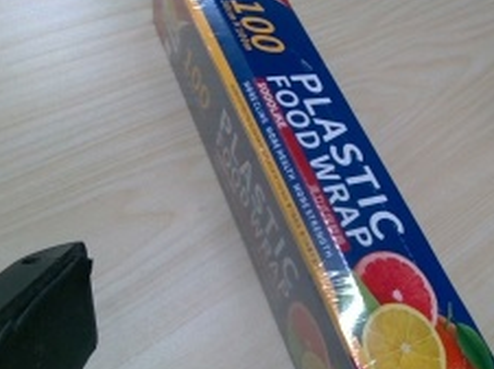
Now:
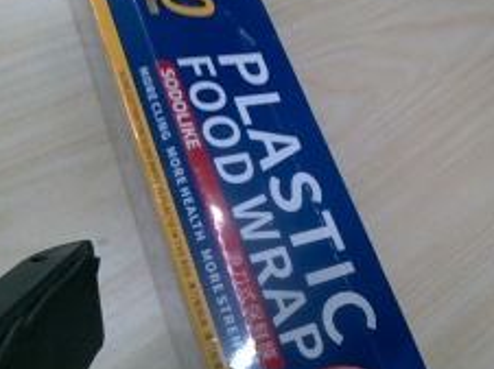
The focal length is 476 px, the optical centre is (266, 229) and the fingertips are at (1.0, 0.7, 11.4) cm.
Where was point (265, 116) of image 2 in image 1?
[323, 111]
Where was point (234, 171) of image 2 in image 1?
[308, 141]
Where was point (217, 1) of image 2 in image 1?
[285, 43]
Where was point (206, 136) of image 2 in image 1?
[289, 121]
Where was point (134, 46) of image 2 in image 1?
[239, 69]
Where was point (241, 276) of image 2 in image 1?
[319, 199]
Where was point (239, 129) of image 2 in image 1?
[308, 118]
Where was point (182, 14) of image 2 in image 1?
[265, 50]
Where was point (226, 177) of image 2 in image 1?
[304, 144]
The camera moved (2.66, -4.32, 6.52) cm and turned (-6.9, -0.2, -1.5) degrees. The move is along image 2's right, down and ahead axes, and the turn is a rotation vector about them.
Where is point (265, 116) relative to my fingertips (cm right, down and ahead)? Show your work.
Match in image 1: (323, 111)
Lens distortion: small
Corrected for the turn = (323, 111) rotated by (6.9, 0.2, 1.5) degrees = (331, 50)
Parallax in x = 331 - 265 = 66 px
Pixels from centre = 331 - 266 = 65 px
Depth = (focal length × move right - pixels from centre × move ahead) / parallax = (476 × 2.66 - 65 × 6.52) / 66 = (1266.16 - 423.8) / 66 = 842.36 / 66 = 12.8 cm
Right of the camera = (x - centre x) × depth / focal length = (265 - 266) × 12.8 / 476 = 0.0 cm
Down from the camera = (y - centre y) × depth / focal length = (116 - 229) × 12.8 / 476 = -3.0 cm
From the fingertips = (right, down, depth) - fingertips = (0.0, -3.0, 12.8) - (1.0, 0.7, 11.4) = (-1.0, -3.7, 1.4) cm
If I closed now, would that point be between the fingertips? no
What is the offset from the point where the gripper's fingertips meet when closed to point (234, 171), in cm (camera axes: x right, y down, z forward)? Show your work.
Match in image 1: (308, 141)
Lens distortion: small
Corrected for the turn = (308, 141) rotated by (6.9, 0.2, 1.5) degrees = (314, 81)
Parallax in y = 81 - 171 = -90 px
Pixels from centre = 81 - 229 = -148 px
Depth = (focal length × move down - pixels from centre × move ahead) / parallax = (476 × (-4.32) - (-148) × 6.52) / (-90) = (-2056.32 - (-964.96)) / (-90) = -1091.36 / (-90) = 12.1 cm
Right of the camera = (x - centre x) × depth / focal length = (234 - 266) × 12.1 / 476 = -0.8 cm
Down from the camera = (y - centre y) × depth / focal length = (171 - 229) × 12.1 / 476 = -1.5 cm
From the fingertips = (right, down, depth) - fingertips = (-0.8, -1.5, 12.1) - (1.0, 0.7, 11.4) = (-1.8, -2.2, 0.7) cm
If I closed now, would that point be between the fingertips? no
